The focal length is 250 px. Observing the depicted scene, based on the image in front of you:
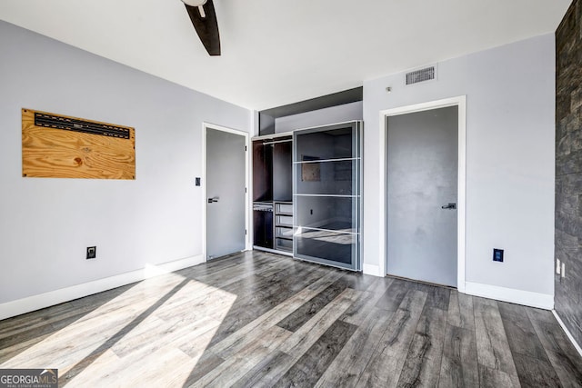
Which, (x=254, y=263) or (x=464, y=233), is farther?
(x=254, y=263)

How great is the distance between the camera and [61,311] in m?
2.40

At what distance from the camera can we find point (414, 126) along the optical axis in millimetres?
3150

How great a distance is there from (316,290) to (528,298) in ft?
6.83

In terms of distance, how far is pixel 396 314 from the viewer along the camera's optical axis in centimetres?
233

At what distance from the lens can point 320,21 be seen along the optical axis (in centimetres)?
225

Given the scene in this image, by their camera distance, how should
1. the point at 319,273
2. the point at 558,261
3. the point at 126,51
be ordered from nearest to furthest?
the point at 558,261 → the point at 126,51 → the point at 319,273

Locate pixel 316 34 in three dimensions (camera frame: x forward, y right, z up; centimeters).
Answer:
(244, 25, 153)

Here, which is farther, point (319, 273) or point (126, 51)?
point (319, 273)

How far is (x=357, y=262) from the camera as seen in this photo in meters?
3.51

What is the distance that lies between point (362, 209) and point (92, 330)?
3083 millimetres

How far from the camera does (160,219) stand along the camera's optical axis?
11.2 feet

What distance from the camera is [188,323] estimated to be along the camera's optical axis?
2193mm

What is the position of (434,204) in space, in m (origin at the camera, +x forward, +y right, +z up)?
(3.04, 1.71, -0.13)

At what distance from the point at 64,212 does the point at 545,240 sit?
15.5ft

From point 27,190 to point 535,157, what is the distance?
4830mm

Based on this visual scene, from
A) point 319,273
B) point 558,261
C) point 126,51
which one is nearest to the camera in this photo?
point 558,261

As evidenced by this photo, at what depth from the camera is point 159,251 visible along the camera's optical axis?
3408mm

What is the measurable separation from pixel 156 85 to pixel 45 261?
7.65 feet

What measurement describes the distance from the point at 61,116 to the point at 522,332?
4604mm

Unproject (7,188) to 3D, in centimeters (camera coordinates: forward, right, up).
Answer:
(227, -252, 5)

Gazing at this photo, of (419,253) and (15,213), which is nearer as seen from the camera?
(15,213)

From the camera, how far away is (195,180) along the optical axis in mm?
3840
